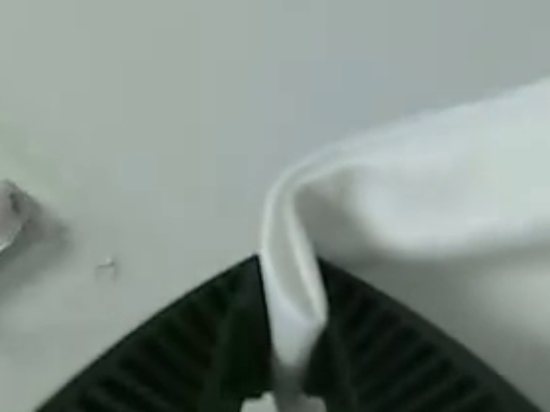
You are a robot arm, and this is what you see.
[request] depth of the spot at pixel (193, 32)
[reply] 0.40 m
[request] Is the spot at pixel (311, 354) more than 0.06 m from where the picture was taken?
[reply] yes
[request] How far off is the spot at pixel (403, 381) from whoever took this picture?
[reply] 0.11 m
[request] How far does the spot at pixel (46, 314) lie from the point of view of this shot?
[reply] 0.56 m
